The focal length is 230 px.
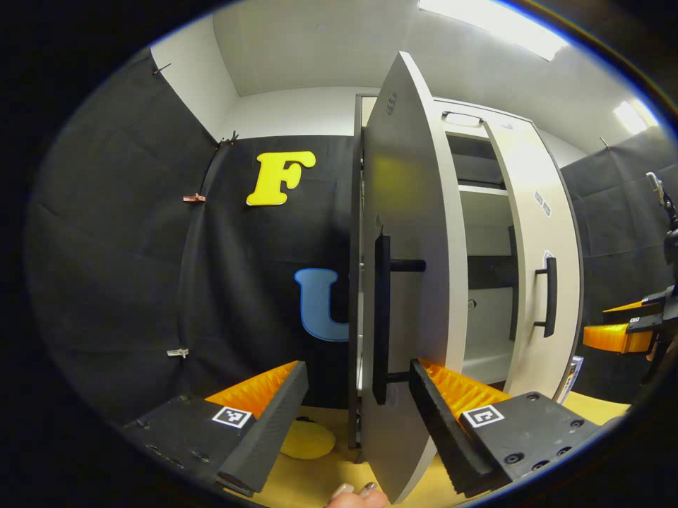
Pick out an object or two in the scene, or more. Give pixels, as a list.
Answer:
- yellow round coaster [307,438]

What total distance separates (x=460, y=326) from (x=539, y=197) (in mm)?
270

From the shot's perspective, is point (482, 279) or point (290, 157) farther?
point (290, 157)

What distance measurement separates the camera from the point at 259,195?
915 mm

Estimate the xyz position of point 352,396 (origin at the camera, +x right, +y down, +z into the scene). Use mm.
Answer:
(20, 316, 358)

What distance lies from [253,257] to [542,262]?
0.899m

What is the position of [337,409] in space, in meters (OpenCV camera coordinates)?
(-0.025, 0.739, 0.738)

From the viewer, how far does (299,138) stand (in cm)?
101.4

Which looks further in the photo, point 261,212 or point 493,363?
point 261,212

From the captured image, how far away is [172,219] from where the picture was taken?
706 millimetres

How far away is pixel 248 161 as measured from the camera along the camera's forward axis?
95.0 cm

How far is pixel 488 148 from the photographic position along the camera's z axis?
434 mm

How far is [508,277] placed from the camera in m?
0.591

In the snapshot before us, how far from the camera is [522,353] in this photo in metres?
0.179

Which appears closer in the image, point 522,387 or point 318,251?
point 522,387

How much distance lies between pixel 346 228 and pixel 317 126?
72.1cm

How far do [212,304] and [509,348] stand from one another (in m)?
1.087

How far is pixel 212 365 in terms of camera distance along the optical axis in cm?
73.3
